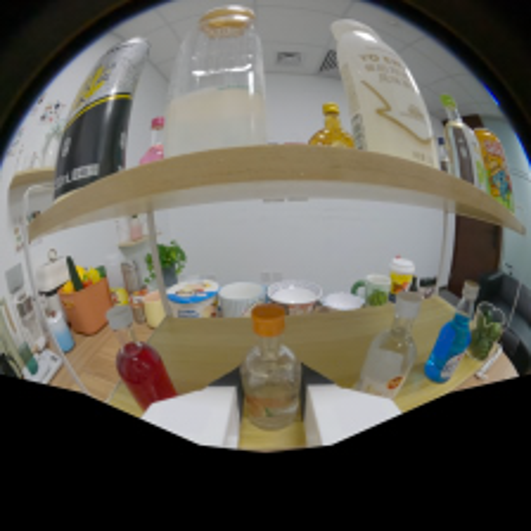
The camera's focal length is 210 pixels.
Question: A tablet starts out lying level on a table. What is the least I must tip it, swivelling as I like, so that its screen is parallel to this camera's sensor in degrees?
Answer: about 74 deg

